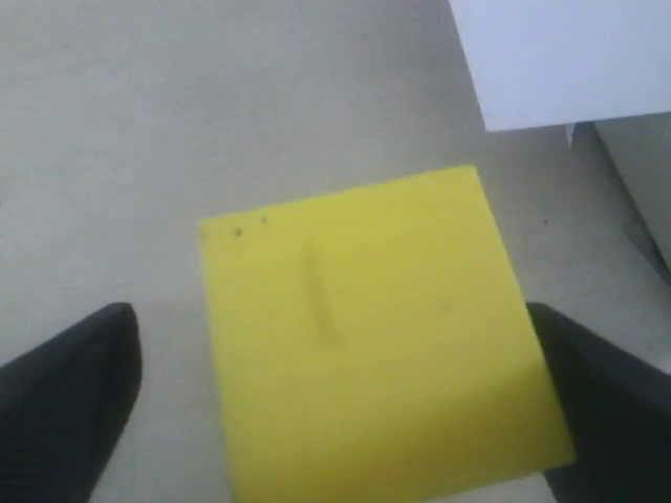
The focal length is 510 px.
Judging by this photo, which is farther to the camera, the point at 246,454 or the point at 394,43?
the point at 394,43

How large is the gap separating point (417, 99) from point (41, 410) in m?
0.15

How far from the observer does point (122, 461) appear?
0.471 ft

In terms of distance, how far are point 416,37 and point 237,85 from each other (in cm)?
7.1

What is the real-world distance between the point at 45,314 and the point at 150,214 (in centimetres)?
4.3

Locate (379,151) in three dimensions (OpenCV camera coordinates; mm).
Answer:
(16, -27, 181)

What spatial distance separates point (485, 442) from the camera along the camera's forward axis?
0.09 metres

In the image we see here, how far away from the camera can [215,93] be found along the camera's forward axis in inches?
7.50

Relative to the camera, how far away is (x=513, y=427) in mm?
90

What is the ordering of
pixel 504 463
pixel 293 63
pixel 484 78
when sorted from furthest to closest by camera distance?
pixel 293 63 > pixel 484 78 > pixel 504 463

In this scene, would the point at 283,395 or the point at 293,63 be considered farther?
the point at 293,63

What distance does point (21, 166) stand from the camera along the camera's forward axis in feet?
0.59

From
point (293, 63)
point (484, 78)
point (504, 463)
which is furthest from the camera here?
point (293, 63)

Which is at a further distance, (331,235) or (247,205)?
(247,205)

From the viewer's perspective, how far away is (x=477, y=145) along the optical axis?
0.18 metres

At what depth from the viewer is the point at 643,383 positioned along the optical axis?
3.07 inches

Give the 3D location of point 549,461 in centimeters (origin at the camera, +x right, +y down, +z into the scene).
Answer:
(3.7, 3.9, 8.8)

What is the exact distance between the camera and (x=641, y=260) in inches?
6.52

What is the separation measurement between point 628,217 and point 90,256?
6.90 inches

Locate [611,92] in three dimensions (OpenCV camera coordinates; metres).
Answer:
(0.082, -0.040, 0.155)

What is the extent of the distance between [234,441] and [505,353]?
0.05 m

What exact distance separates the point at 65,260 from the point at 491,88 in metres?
0.14

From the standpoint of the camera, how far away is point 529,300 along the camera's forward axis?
0.16 m
